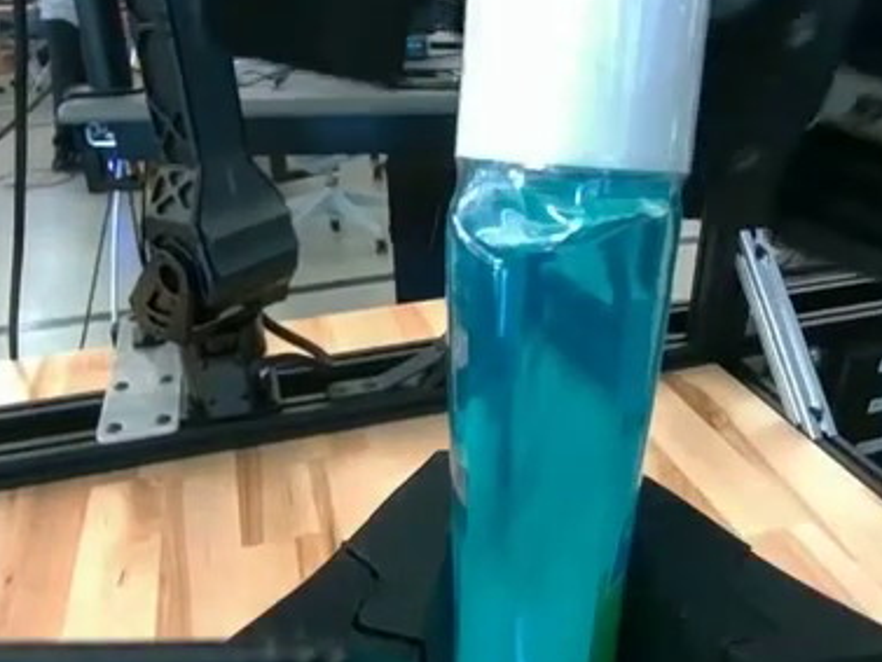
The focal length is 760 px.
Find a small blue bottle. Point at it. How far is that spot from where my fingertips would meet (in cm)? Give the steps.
Where the fingertips would meet: pixel (521, 487), depth: about 11.0 cm
Small blue bottle: pixel (588, 8), depth: about 6.2 cm
Forward = object depth - fingertip depth = 6.2 - 11.0 = -4.8 cm
Right of the fingertips: about 0.1 cm
Down from the fingertips: about -4.7 cm
Straight-line distance = sqrt(forward^2 + right^2 + down^2) = sqrt((-4.8)^2 + 0.1^2 + (-4.7)^2) = 6.7 cm
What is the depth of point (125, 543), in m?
0.442
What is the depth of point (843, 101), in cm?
14.5
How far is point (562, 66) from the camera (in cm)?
6.3
